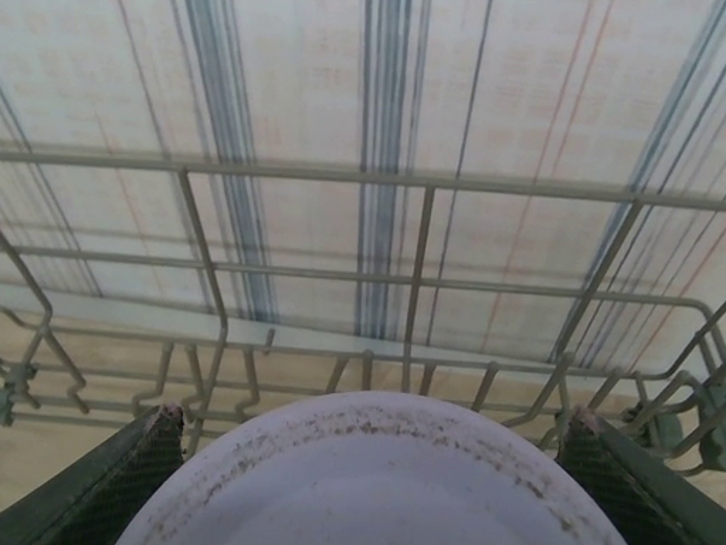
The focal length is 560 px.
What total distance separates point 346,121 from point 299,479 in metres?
0.223

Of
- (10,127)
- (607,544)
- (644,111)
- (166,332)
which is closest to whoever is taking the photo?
(607,544)

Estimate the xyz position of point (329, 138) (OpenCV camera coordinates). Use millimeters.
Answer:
(-17, -69, 284)

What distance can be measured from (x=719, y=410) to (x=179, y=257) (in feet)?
1.041

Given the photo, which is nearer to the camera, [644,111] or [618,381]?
[644,111]

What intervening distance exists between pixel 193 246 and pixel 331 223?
0.324 ft

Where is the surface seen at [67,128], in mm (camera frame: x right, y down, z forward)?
(-165, -80, 308)

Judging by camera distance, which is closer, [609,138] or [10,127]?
[609,138]

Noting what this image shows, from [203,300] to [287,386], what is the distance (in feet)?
0.318

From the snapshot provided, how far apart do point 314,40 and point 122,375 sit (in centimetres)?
23.6

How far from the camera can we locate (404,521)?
0.246ft

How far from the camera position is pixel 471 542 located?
74 millimetres

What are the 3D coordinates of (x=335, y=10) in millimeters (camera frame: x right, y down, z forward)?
(-12, -112, 234)

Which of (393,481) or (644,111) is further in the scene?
(644,111)

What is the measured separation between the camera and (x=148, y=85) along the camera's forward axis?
10.95 inches

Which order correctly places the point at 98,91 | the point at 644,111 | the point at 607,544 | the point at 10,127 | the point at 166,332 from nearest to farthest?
the point at 607,544
the point at 644,111
the point at 98,91
the point at 10,127
the point at 166,332

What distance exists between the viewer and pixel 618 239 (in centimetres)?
28.0

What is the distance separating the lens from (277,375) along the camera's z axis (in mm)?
362

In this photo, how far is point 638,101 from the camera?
24.2cm

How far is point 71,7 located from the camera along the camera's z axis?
0.252m

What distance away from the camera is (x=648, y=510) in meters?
0.074

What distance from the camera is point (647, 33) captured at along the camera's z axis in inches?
8.65

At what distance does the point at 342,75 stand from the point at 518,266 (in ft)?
0.500
